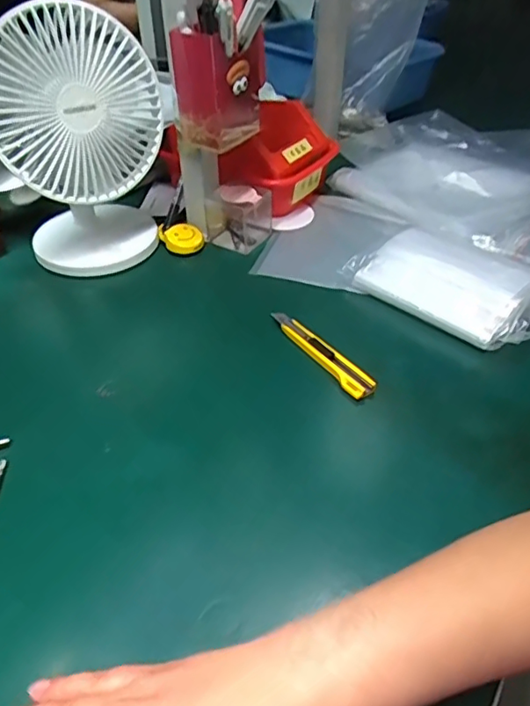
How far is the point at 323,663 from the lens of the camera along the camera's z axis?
231 millimetres

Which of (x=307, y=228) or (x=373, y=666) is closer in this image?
(x=373, y=666)

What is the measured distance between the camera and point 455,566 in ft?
0.886

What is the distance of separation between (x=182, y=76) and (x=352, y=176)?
30.8cm

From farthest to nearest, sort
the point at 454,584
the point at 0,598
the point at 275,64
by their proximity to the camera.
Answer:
the point at 275,64, the point at 0,598, the point at 454,584

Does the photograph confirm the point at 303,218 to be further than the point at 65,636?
Yes

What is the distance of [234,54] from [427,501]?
48.6 cm

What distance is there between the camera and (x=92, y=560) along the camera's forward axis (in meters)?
0.401

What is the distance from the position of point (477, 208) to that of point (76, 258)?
459 mm

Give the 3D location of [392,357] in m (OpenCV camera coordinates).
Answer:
(0.132, 0.005, 0.573)

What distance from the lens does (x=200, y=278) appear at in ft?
2.192

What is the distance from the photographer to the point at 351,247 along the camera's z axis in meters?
0.659

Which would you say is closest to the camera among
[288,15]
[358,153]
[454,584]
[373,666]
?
[373,666]

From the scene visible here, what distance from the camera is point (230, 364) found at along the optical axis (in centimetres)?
68.0

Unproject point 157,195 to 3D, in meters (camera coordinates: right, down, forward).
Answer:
(-0.148, -0.217, 0.798)

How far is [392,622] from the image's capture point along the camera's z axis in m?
0.245

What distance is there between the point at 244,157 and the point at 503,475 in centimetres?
46.8

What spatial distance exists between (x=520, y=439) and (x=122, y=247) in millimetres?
471

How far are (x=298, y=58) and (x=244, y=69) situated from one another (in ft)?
2.118

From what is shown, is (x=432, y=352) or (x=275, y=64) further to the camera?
(x=275, y=64)

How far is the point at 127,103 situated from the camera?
618 millimetres

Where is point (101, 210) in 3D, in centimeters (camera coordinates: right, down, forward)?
(-20.6, -17.9, 72.8)

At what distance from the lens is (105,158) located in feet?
1.973
